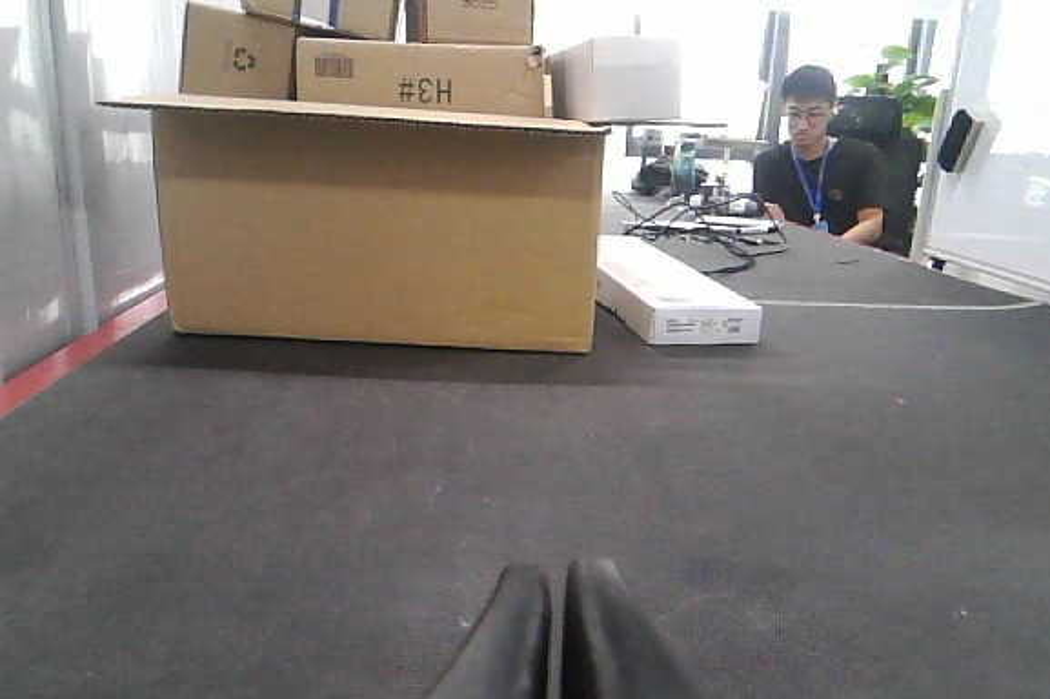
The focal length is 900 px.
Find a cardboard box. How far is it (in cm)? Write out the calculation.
Pixel: (317, 219)
Edge pixels: (158, 212), (596, 238)
Size in pixels = √((596 − 158)² + (238 − 212)²) = 439 px
Actual size ≈ 44.6 cm
Distance from the camera = focal length × actual size ÷ size in pixels = 900 × 44.6 ÷ 439 = 91.4 cm
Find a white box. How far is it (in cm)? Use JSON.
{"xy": [608, 77], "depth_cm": 83.9}
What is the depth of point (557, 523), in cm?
58.4
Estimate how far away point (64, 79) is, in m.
0.976
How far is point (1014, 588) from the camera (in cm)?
53.6
